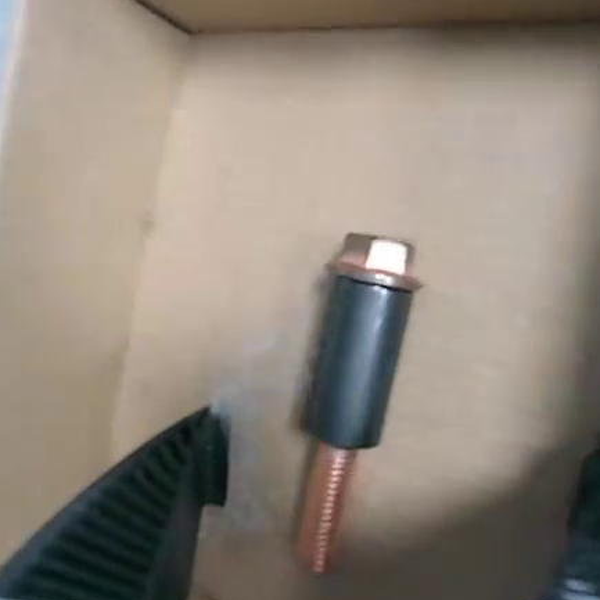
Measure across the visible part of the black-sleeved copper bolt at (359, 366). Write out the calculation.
Real size ≈ 7.6 cm
Edge pixels: (324, 570), (381, 239)
Size in the image = √((381 − 324)² + (570 − 239)²) = 336 px
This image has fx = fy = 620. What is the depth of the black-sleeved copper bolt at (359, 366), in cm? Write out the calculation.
Distance from the camera = focal length × real size ÷ size in the image = 620 × 7.6 ÷ 336 = 14.0 cm
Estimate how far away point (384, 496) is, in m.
0.14
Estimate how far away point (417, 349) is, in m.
0.14
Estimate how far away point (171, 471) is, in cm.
10.8
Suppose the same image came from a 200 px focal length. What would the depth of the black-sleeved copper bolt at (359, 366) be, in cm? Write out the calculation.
Distance from the camera = focal length × real size ÷ size in the image = 200 × 7.6 ÷ 336 = 4.5 cm
